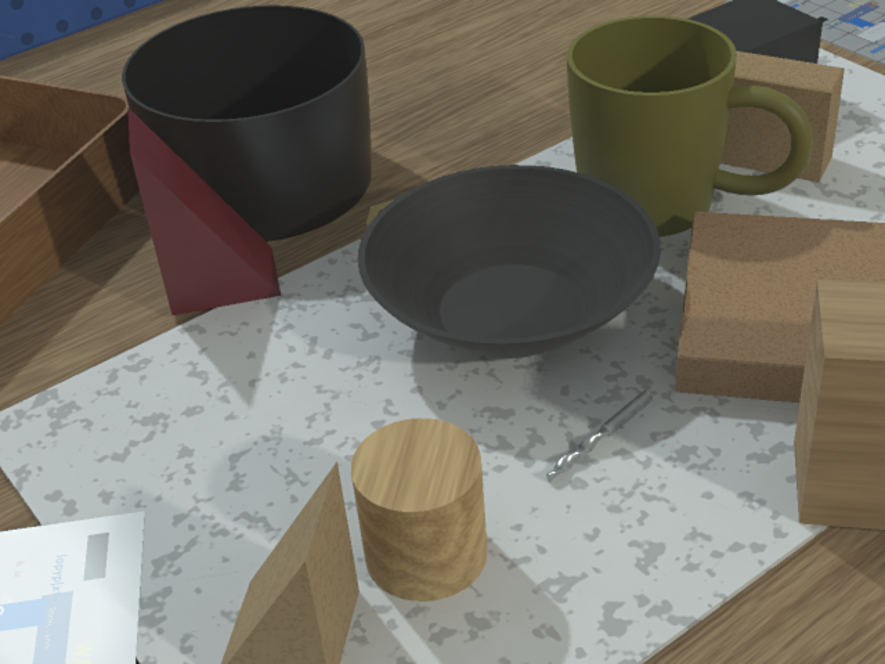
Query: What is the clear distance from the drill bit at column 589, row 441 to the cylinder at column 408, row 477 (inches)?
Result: 1.4 inches
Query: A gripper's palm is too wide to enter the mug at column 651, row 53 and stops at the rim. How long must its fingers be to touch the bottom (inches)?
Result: 3.2 inches
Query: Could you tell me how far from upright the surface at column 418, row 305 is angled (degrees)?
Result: 45 degrees
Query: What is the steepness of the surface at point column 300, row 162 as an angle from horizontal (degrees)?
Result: 87 degrees
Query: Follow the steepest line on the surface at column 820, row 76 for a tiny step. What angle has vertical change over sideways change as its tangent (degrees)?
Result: 0 degrees
